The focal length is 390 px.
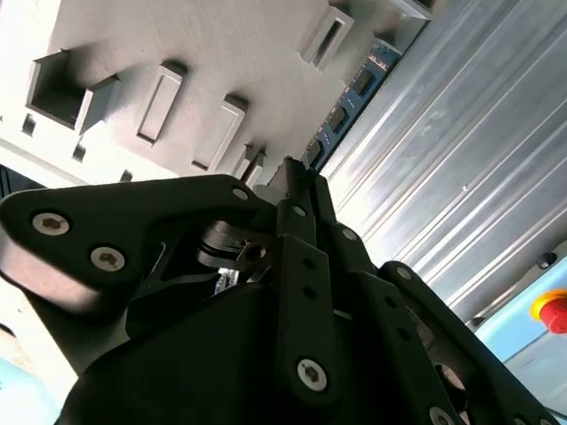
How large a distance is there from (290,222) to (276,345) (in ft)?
0.17

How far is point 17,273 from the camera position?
7.0 centimetres

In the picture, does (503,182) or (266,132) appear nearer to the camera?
(266,132)

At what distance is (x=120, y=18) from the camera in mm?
245

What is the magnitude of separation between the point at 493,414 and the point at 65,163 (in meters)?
0.32

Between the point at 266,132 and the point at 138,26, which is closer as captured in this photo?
the point at 138,26

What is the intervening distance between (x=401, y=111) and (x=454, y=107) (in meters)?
0.04

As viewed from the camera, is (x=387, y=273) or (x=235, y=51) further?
(x=235, y=51)

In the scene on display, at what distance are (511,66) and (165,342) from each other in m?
0.30

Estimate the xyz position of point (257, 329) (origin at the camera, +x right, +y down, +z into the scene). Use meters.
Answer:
(-0.005, 0.024, 0.079)

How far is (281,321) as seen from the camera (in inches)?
2.95

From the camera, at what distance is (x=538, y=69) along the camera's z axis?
274 millimetres

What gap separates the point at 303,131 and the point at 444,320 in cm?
20.1

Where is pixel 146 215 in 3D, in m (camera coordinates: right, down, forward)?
(-0.032, 0.001, 0.090)

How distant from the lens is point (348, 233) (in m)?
0.13

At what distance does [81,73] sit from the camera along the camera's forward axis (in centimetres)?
26.2

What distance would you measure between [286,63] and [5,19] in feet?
0.62

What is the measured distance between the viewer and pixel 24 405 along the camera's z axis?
1590mm

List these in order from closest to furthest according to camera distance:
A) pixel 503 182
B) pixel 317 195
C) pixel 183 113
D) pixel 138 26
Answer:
pixel 317 195
pixel 138 26
pixel 183 113
pixel 503 182

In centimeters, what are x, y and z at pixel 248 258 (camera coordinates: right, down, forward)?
(-1.0, 1.4, 11.6)

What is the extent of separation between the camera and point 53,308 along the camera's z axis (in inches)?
2.81

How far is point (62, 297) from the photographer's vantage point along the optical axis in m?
0.07

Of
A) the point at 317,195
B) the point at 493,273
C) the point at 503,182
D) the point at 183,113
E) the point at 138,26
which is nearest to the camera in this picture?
the point at 317,195
